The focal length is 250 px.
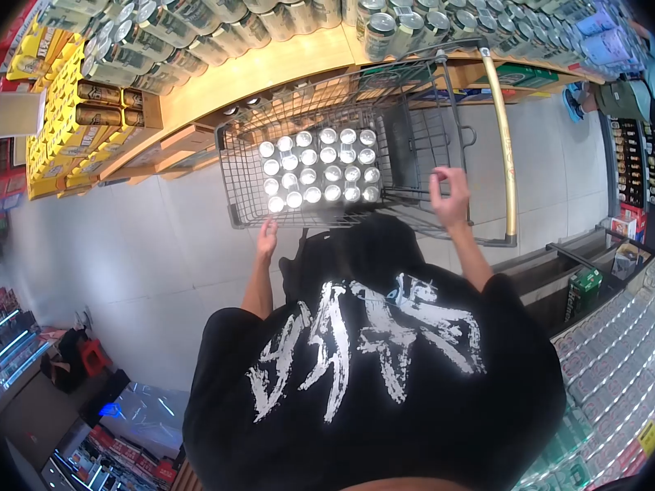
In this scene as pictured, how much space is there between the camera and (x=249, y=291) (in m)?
0.52

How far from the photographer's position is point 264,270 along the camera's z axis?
23.67 inches

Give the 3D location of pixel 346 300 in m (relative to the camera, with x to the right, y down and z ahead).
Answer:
(0.026, 0.076, 0.339)

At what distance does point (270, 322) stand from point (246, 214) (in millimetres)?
619

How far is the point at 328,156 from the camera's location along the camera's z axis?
2.592ft

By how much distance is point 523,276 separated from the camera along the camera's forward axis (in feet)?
3.91

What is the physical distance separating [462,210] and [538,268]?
1334 millimetres

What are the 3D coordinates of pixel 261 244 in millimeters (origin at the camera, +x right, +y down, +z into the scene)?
(-183, -2, 683)

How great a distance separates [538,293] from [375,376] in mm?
1334

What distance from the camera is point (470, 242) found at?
0.45 m

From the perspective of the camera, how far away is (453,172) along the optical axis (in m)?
0.41

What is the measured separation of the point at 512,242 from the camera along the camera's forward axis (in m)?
0.48

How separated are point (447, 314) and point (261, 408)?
0.842ft

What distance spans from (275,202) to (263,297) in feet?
1.34

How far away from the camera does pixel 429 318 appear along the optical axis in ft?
1.02

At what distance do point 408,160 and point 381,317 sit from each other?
544mm

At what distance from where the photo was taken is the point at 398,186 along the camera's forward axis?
765mm

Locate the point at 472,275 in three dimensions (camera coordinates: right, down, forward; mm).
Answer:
(275, 58, 418)
